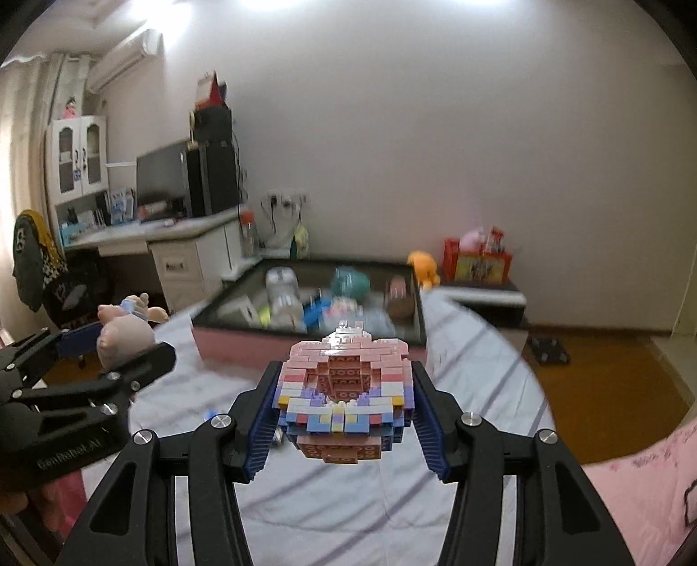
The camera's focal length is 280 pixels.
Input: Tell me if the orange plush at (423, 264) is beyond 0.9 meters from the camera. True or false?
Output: true
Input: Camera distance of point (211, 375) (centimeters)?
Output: 29.2 centimeters.
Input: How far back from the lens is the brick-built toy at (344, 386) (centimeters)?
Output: Maybe 10.7 centimeters.
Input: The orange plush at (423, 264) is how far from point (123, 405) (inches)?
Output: ~48.1 inches
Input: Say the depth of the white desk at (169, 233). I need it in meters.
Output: Somewhere near 1.044 meters.
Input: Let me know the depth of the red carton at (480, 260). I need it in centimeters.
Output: The red carton at (480, 260) sits about 123.7 centimeters away.
